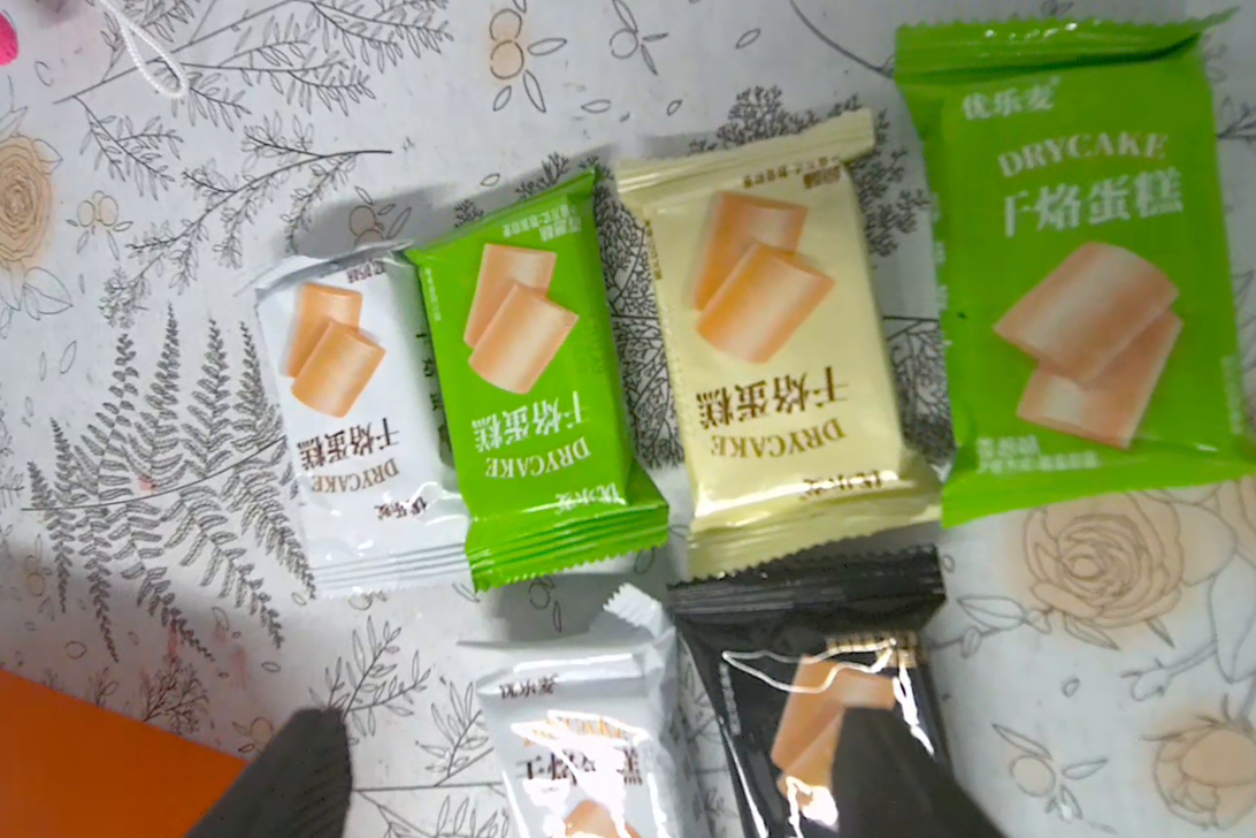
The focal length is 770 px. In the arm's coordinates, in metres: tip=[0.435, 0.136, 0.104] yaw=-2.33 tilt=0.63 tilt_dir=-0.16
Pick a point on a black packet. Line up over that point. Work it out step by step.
Black packet: pixel (804, 638)
Where the gripper would land: (723, 587)
Error right in the picture ≈ 0.016 m
Error up in the picture ≈ -0.008 m
Picture right, in the arm's axes = (cos(yaw), sin(yaw)) = (cos(-2.33), sin(-2.33)) = (-0.688, -0.725)
Picture up, in the arm's axes = (-sin(yaw), cos(yaw)) = (0.725, -0.688)
Move = error right · picture right + error up · picture up = 0.016 · (-0.688, -0.725) + (-0.008) · (0.725, -0.688) = (-0.017, -0.006) m
Target = tip + move = (0.435, 0.136) + (-0.017, -0.006) = (0.418, 0.130) m
Distance to move = √((-0.017)² + (-0.006)²) = 0.018 m
Lined up already (within 0.02 m)? 0.018 < 0.02, so yes
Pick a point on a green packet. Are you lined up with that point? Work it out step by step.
Green packet: pixel (1065, 115)
Where the gripper would land: (723, 587)
Error right in the picture ≈ 0.062 m
Error up in the picture ≈ 0.083 m
Picture right, in the arm's axes = (cos(yaw), sin(yaw)) = (cos(-2.33), sin(-2.33)) = (-0.688, -0.725)
Picture up, in the arm's axes = (-sin(yaw), cos(yaw)) = (0.725, -0.688)
Move = error right · picture right + error up · picture up = 0.062 · (-0.688, -0.725) + 0.083 · (0.725, -0.688) = (0.018, -0.102) m
Target = tip + move = (0.435, 0.136) + (0.018, -0.102) = (0.453, 0.034) m
Distance to move = √(0.018² + (-0.102)²) = 0.104 m
Lined up (within 0.02 m)? 0.104 ≥ 0.02, so no
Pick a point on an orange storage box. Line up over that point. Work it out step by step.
Orange storage box: pixel (53, 795)
Where the gripper would land: (723, 587)
Error right in the picture ≈ -0.182 m
Error up in the picture ≈ -0.069 m
Picture right, in the arm's axes = (cos(yaw), sin(yaw)) = (cos(-2.33), sin(-2.33)) = (-0.688, -0.725)
Picture up, in the arm's axes = (-sin(yaw), cos(yaw)) = (0.725, -0.688)
Move = error right · picture right + error up · picture up = -0.182 · (-0.688, -0.725) + (-0.069) · (0.725, -0.688) = (0.075, 0.179) m
Target = tip + move = (0.435, 0.136) + (0.075, 0.179) = (0.510, 0.315) m
Distance to move = √(0.075² + 0.179²) = 0.194 m
Lined up already (within 0.02 m)? 0.194 ≥ 0.02, so no
